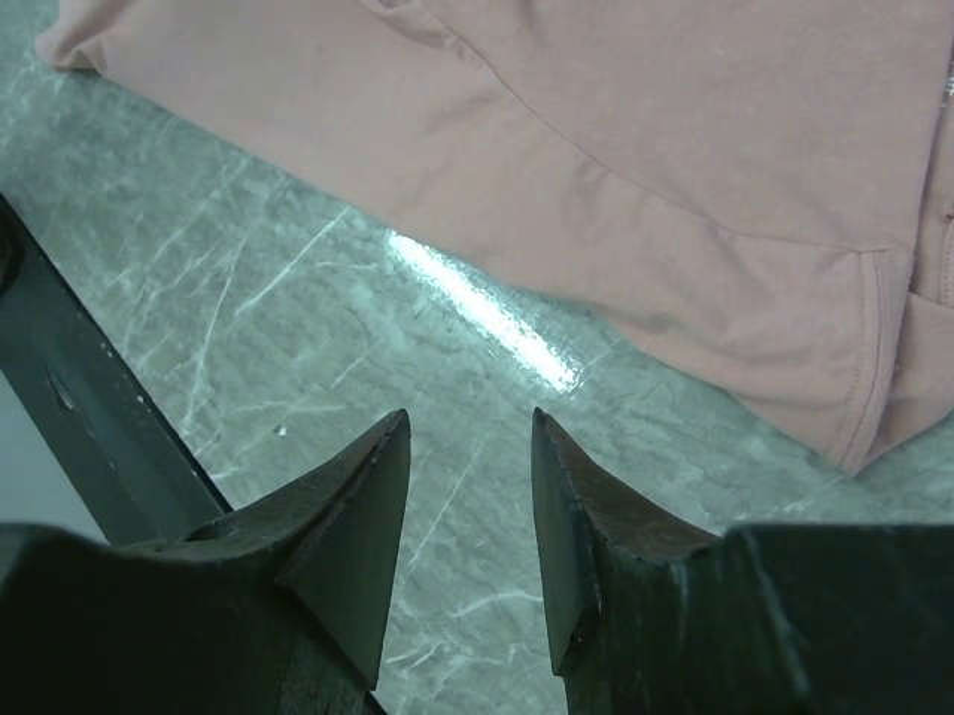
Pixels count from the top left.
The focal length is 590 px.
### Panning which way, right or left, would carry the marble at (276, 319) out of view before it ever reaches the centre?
right

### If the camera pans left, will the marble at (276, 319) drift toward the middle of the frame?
yes

